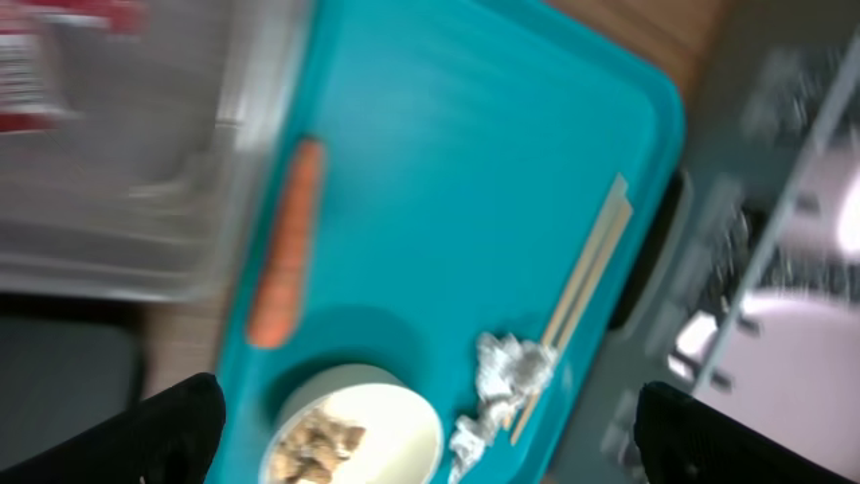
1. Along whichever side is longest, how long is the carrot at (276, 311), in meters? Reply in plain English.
It's about 0.123 metres long.
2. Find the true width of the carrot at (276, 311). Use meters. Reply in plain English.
Around 0.022 metres, I'd say.
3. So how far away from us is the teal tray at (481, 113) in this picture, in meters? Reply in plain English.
The depth is 0.298 metres.
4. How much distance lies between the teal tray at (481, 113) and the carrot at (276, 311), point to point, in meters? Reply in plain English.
Around 0.184 metres.
